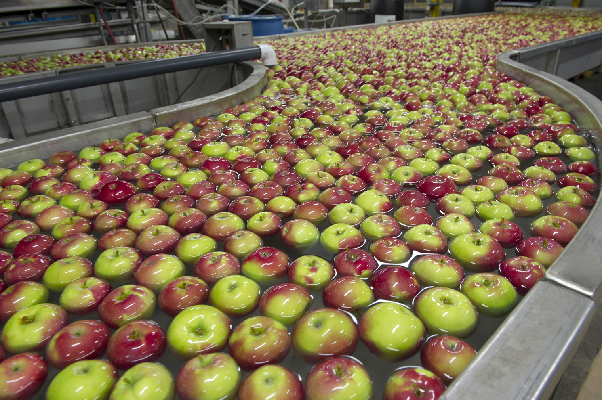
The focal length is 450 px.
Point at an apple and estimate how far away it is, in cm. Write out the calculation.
Pixel: (77, 343)
Edges: (46, 357), (109, 329)
Apparent span = sqrt((109 - 46)^2 + (357 - 329)^2) = 69 px
Physical span ≈ 7.8 cm
Depth = focal length * physical span / apparent span = 450 * 7.8 / 69 = 50.9 cm
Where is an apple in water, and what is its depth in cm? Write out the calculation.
Pixel: (390, 331)
Edges: (362, 317), (421, 345)
Apparent span = sqrt((421 - 362)^2 + (345 - 317)^2) = 65 px
Physical span ≈ 7.5 cm
Depth = focal length * physical span / apparent span = 450 * 7.5 / 65 = 51.9 cm
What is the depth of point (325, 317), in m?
0.522
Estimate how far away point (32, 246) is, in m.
0.623
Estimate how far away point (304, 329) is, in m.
0.517
